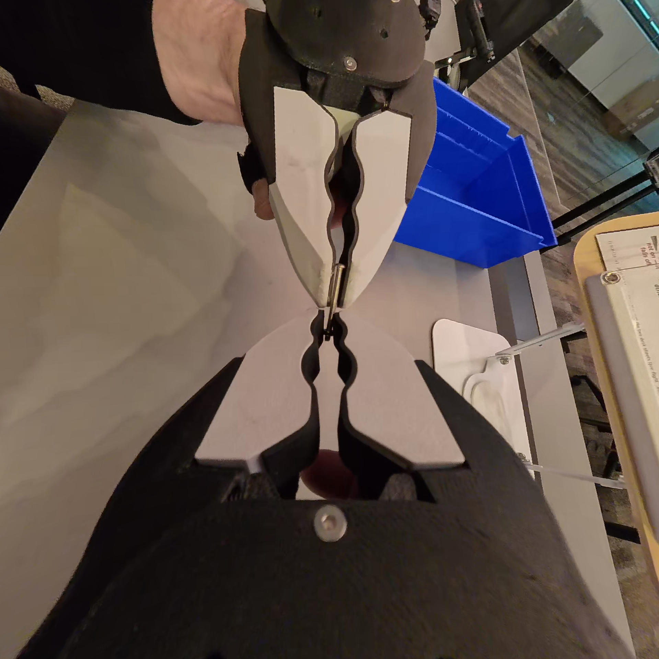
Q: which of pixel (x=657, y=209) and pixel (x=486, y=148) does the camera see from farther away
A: Pixel (x=657, y=209).
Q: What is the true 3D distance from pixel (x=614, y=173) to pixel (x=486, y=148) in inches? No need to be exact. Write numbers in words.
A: Two hundred eleven inches.
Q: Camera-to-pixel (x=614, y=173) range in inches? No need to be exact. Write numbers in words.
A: One hundred fifty-two inches.
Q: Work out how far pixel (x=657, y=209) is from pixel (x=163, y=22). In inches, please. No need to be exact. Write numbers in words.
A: Two hundred forty-five inches.
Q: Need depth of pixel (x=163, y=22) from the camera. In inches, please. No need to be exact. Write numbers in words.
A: Seven inches.
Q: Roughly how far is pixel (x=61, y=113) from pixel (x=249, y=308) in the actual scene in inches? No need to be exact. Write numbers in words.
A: Fourteen inches.
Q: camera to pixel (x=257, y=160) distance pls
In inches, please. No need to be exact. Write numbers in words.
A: Five inches.
